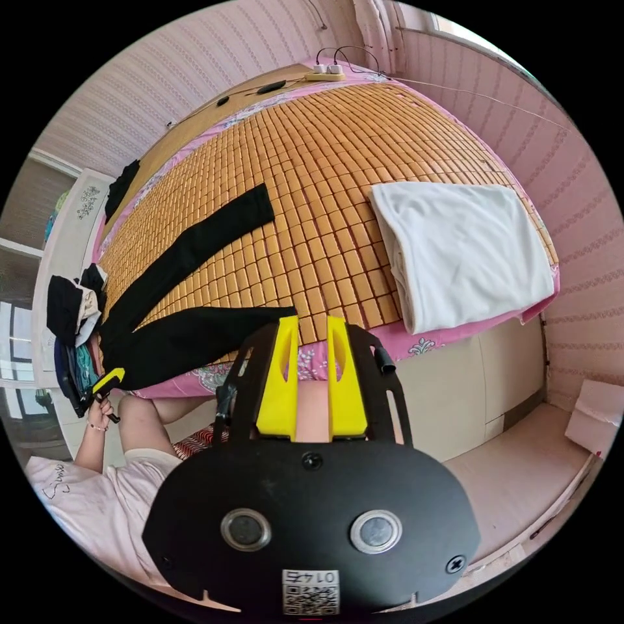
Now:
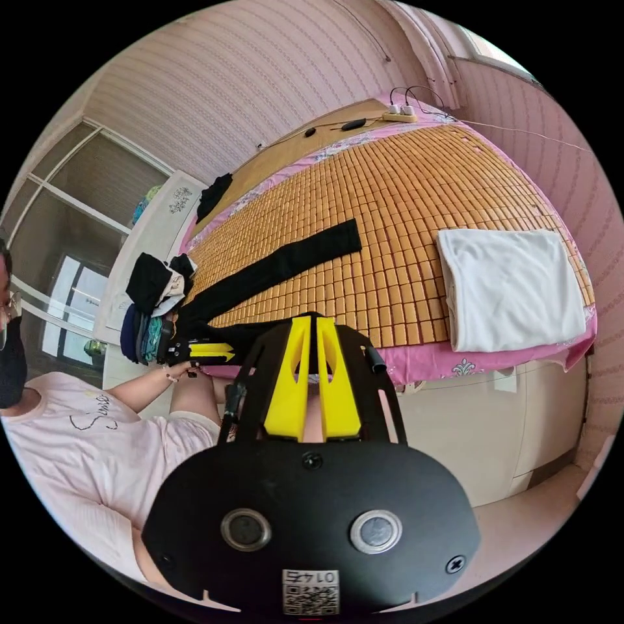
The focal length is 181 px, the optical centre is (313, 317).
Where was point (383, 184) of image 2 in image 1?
[300, 141]
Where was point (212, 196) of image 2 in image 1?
[119, 189]
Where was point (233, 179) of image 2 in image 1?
[140, 165]
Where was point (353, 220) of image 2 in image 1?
[262, 184]
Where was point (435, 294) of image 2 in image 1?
[375, 263]
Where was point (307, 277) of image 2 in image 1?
[215, 265]
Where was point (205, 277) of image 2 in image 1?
[116, 286]
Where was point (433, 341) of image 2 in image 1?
[382, 324]
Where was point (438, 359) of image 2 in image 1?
[390, 343]
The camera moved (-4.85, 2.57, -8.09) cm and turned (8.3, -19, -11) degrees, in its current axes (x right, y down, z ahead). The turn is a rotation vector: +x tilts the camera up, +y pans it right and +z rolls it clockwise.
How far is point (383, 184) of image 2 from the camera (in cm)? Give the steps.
In image 1: (300, 141)
Lens distortion: too large to triangulate
Depth by eye ~ 45.0 cm
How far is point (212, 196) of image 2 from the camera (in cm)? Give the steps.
In image 1: (119, 189)
Lens distortion: too large to triangulate
Depth by eye ~ 136.1 cm
